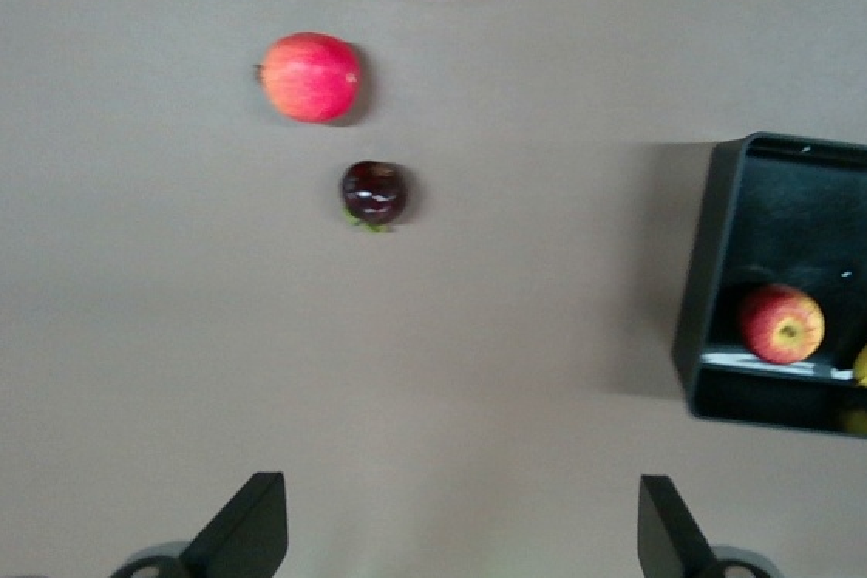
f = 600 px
Operator: If the camera pans left, does the red apple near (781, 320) leave the frame earlier or later than whatever is at the centre right now?
Robot: Earlier.
Operator: If the small dark round fruit near (373, 184) slid steadily leftward across the picture while the red apple stayed put, would their side-to-side gap shrink at first?
Robot: No.
